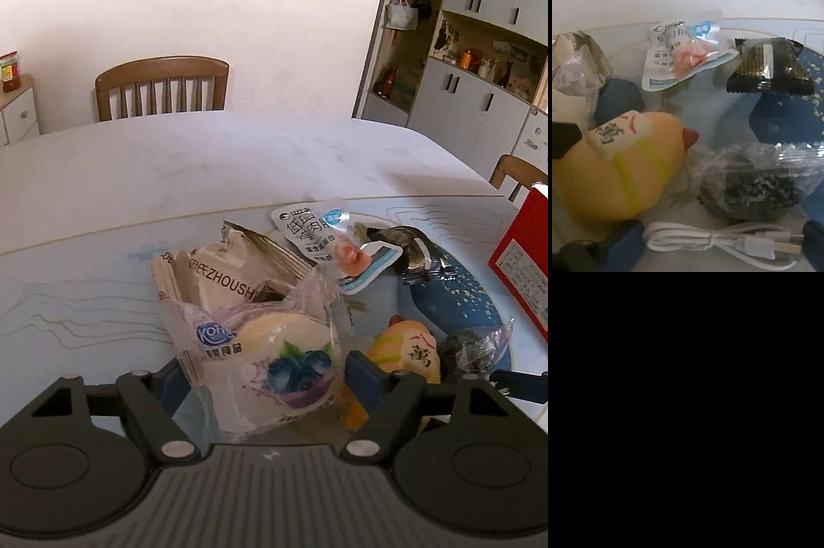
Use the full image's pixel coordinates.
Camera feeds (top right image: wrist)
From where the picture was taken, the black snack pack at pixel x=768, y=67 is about 20.6 cm away.
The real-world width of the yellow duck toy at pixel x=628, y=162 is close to 4.4 cm.
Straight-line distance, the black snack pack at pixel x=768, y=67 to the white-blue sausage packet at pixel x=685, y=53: 7.1 cm.
